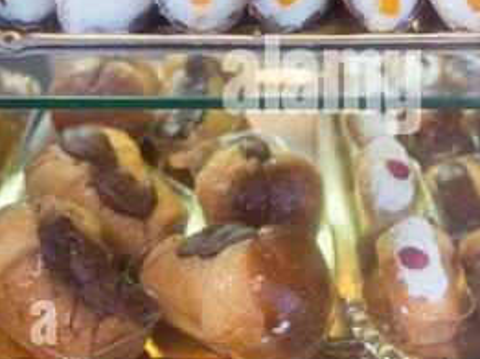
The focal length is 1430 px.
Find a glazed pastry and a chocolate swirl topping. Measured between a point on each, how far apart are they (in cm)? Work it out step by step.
Glazed pastry: at (56, 278), depth: about 67.8 cm
Chocolate swirl topping: at (91, 273), depth: about 68.6 cm
Gap in the image plane: about 1.5 cm
Depth gap = 68.6 - 67.8 = 0.8 cm
Total distance = sqrt(gap in the image plane^2 + depth gap^2) = sqrt(1.5^2 + 0.8^2) = 1.7 cm
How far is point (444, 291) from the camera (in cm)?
69.9
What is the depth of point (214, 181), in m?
0.746
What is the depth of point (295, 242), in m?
0.705
